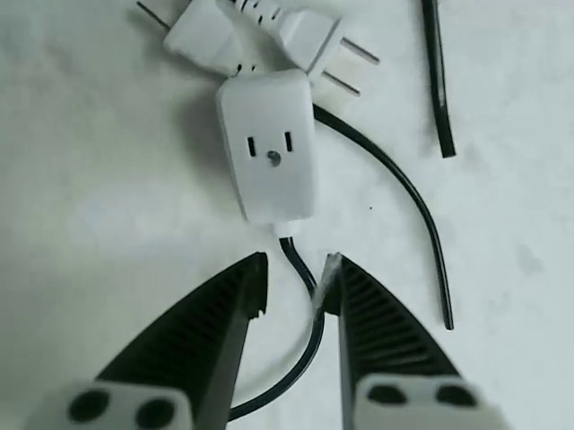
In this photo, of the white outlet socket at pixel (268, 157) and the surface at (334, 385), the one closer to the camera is the white outlet socket at pixel (268, 157).
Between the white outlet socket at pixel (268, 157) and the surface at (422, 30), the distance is 76 mm.
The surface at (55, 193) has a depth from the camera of 155 mm.
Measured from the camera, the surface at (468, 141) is 160 mm away.
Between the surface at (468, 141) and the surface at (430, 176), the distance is 20 mm.
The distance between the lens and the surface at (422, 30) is 150 mm.
